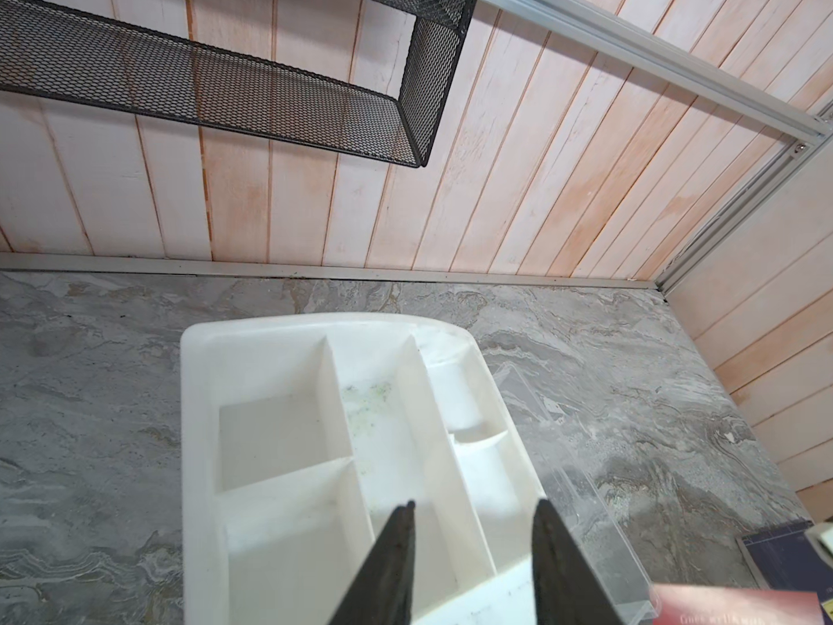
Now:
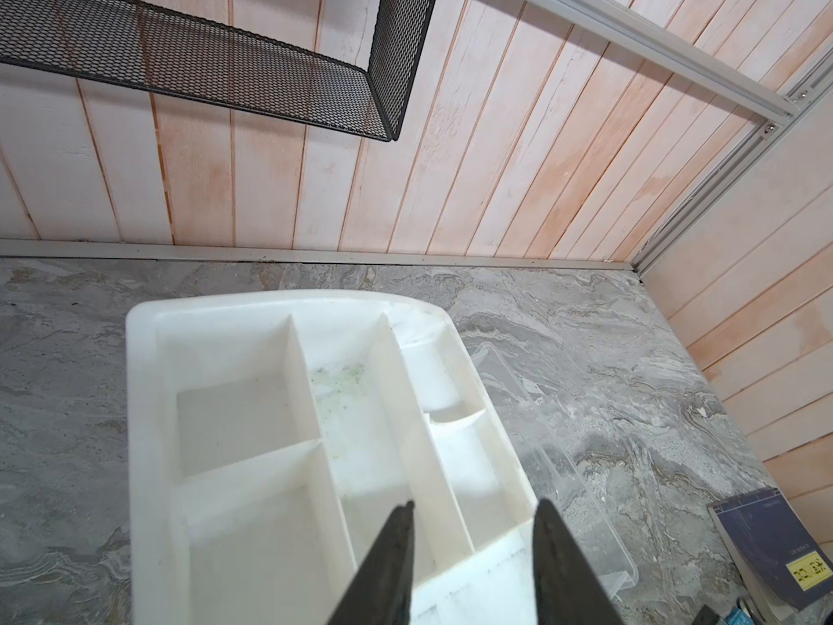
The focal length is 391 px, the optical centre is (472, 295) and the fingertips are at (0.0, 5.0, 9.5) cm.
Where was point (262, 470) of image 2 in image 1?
[297, 484]
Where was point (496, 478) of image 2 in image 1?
[517, 499]
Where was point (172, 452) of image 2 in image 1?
[216, 465]
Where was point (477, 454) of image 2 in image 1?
[499, 475]
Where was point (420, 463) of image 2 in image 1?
[444, 481]
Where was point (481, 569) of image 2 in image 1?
[502, 591]
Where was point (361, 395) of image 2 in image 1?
[388, 413]
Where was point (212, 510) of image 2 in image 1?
[249, 521]
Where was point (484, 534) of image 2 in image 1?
[506, 556]
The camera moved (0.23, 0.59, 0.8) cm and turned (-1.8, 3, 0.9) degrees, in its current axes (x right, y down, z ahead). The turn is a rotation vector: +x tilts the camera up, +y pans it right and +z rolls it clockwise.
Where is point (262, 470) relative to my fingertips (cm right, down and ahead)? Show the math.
Match in image 1: (297, 484)
Lens distortion: small
Corrected for the turn = (297, 484) rotated by (1.8, -3, -0.9) degrees = (278, 476)
Shift in x = 278 − 262 = 16 px
Pixels from centre = 278 − 472 = -194 px
Depth = (focal length × move right − pixels from centre × move ahead) ÷ shift = (391 × 0.23 − (-194) × 0.8) ÷ 16 = (89.93 − (-155.2)) ÷ 16 = 245.13 ÷ 16 = 15.3 cm
Right of the camera ≈ -8.2 cm
Down from the camera ≈ 6.4 cm
Offset = (right, down, depth) − fingertips = (-8.2, 6.4, 15.3) − (0.0, 5.0, 9.5) = (-8.2, 1.4, 5.8) cm
Between the fingers? no
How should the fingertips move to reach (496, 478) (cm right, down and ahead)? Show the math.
Match in image 1: (517, 499)
Lens distortion: small
Corrected for the turn = (517, 499) rotated by (1.8, -3, -0.9) degrees = (499, 482)
Shift in y = 482 − 478 = 4 px, too small to triangulate
Depth by eye ≈ 23.7 cm
Right of the camera ≈ 1.4 cm
Down from the camera ≈ 10.3 cm
Offset = (right, down, depth) − fingertips = (1.4, 10.3, 23.7) − (0.0, 5.0, 9.5) = (1.4, 5.3, 14.2) cm
Between the fingers? no
